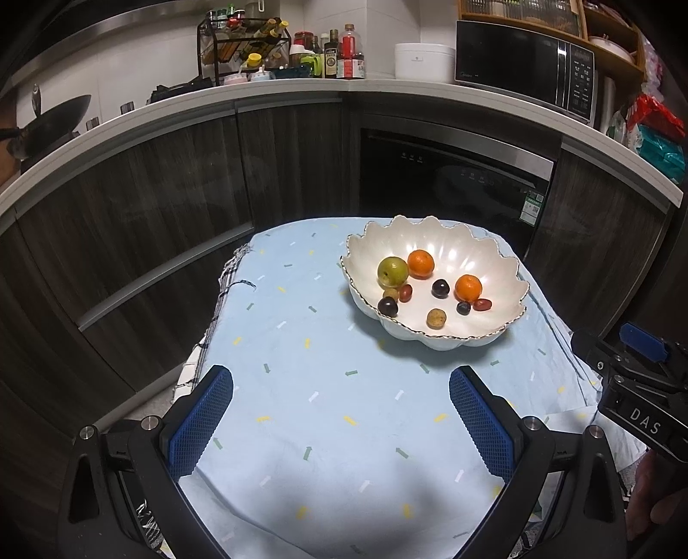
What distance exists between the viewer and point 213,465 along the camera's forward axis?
0.205 m

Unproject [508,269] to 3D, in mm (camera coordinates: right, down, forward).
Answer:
(272, -37, 363)

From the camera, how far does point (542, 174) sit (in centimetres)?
42.1

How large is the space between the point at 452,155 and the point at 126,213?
80.0 centimetres

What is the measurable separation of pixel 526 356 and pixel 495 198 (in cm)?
43.3

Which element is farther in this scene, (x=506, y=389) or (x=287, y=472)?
(x=506, y=389)

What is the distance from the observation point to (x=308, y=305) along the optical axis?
1.272 ft

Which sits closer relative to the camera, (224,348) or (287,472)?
(287,472)

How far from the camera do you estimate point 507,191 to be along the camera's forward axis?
0.516m

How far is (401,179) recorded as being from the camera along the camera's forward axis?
0.739 metres

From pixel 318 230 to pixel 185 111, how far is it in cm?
41.9

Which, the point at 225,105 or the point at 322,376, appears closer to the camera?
the point at 322,376

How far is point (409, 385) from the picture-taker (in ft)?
0.940

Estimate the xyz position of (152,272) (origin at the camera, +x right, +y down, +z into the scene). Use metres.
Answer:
(-0.471, -0.049, 0.543)

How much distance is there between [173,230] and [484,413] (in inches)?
26.62

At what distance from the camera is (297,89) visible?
0.536 meters

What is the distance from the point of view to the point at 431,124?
56.2 centimetres

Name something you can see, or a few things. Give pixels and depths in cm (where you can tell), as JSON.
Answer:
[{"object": "blue cloth", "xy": [326, 387], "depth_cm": 28.7}, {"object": "spice rack", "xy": [240, 47]}, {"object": "white scalloped bowl", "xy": [481, 340], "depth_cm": 26.5}, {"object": "green fruit", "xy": [392, 271], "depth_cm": 37.9}]
